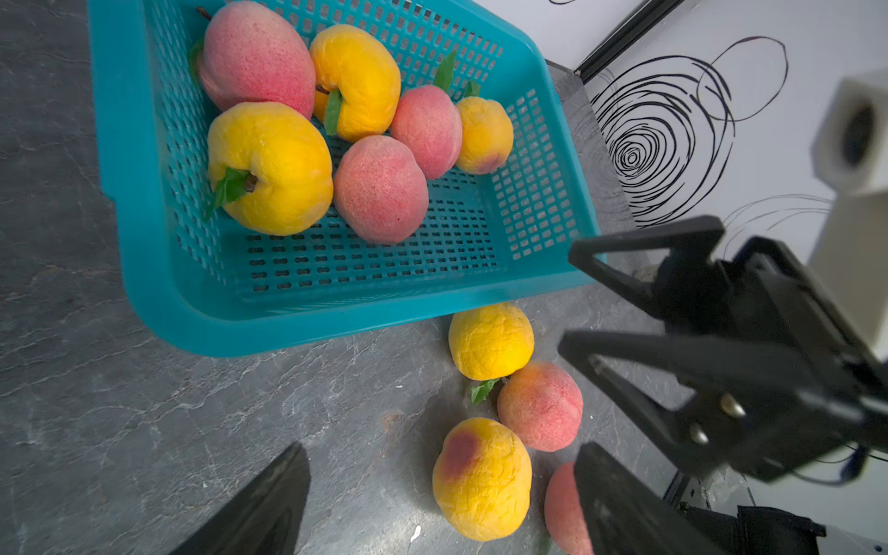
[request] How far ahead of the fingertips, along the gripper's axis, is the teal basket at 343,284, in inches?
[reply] 6.6in.
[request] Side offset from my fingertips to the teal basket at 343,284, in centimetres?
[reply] 8.1cm to the left.
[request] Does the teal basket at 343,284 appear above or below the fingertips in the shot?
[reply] Above.
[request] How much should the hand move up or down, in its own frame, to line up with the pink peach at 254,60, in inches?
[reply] 4.5in up.
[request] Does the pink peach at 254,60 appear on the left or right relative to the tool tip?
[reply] Left.
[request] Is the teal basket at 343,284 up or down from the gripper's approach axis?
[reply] Down.
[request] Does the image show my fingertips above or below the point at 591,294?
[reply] Below.
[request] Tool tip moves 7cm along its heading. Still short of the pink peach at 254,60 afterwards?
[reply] Yes.
